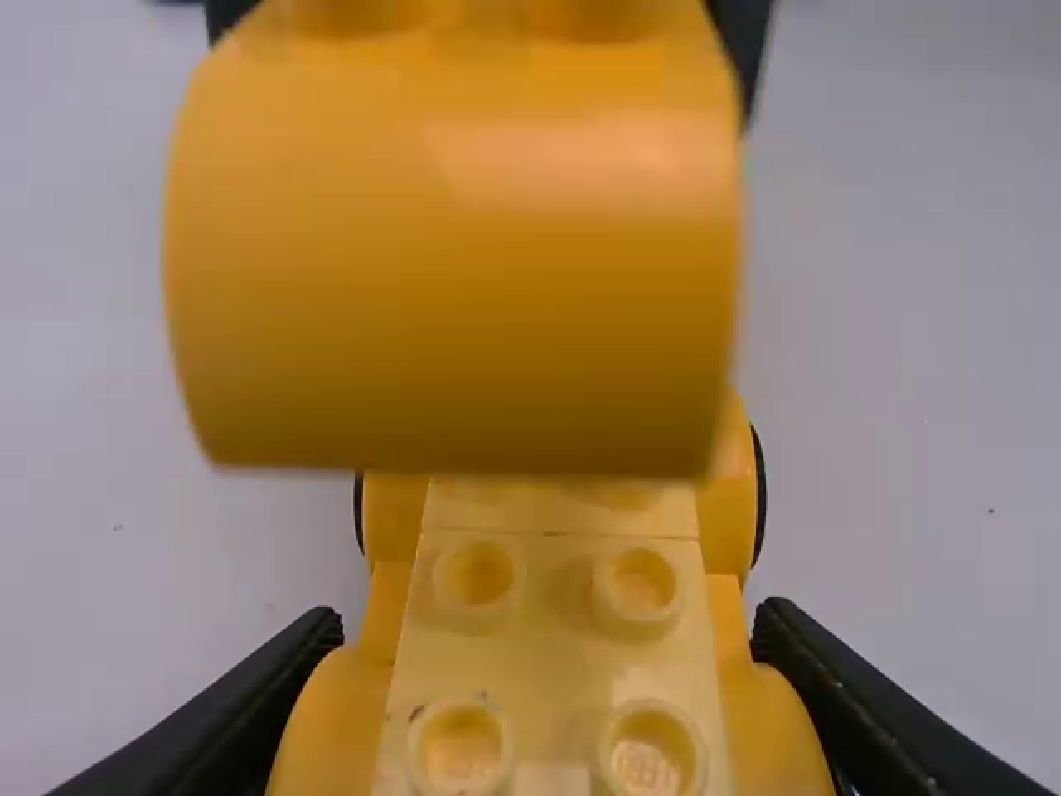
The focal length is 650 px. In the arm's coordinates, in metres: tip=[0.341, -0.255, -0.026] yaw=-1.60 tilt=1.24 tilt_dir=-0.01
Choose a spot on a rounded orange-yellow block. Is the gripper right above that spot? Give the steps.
Rounded orange-yellow block: pixel (455, 299)
Spot straight below the gripper: (548, 639)
Gap right in the picture ≈ -0.001 m
Gap up in the picture ≈ -0.012 m, after correcting for the viewing angle (in raw pixels, the point is above the landing spot)
Picture right, in the arm's axes = (cos(yaw), sin(yaw)) = (cos(-1.60), sin(-1.60)) = (-0.029, -1.000)
Picture up, in the arm's axes = (-sin(yaw), cos(yaw)) = (1.000, -0.029)
Move = gap right × picture right + gap up × picture up = -0.001 × (-0.029, -1.000) + (-0.012) × (1.000, -0.029) = (-0.012, 0.001) m
Target = tip + move = (0.341, -0.255) + (-0.012, 0.001) = (0.329, -0.254) m
Distance to move = √((-0.012)² + 0.001²) = 0.012 m
Lined up (within 0.02 m)? 0.012 < 0.02, so yes
